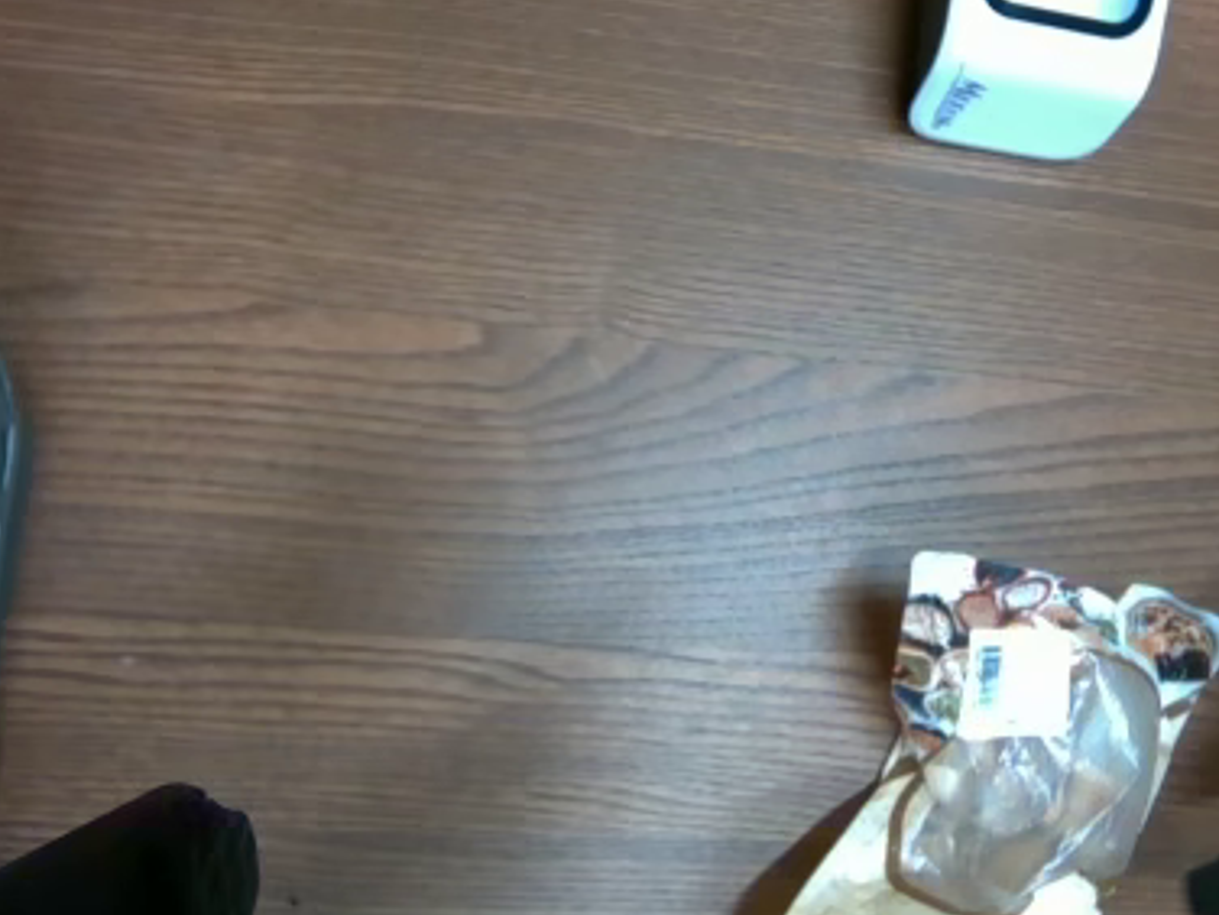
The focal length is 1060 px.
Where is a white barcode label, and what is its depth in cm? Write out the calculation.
Position in the image: (1016, 676)
Edge pixels: (1011, 734), (1018, 631)
Apparent size = sqrt((1018 - 1011)^2 + (734 - 631)^2) = 103 px
Actual size ≈ 3.8 cm
Depth = focal length * actual size / apparent size = 1060 * 3.8 / 103 = 39.1 cm
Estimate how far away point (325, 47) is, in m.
0.423
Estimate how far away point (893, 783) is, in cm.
40.4
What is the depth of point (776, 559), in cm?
42.6
